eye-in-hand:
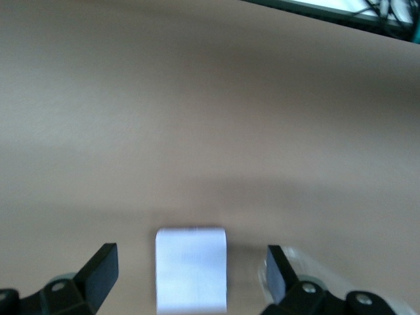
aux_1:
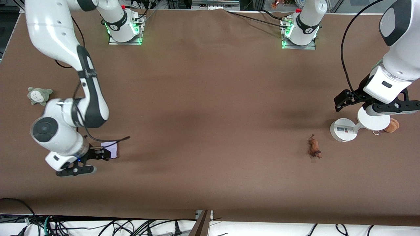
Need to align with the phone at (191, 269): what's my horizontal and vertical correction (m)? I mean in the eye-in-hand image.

The in-plane displacement between the gripper axis and the phone at (191, 269) amounts to 0.01 m to the left and 0.07 m down.

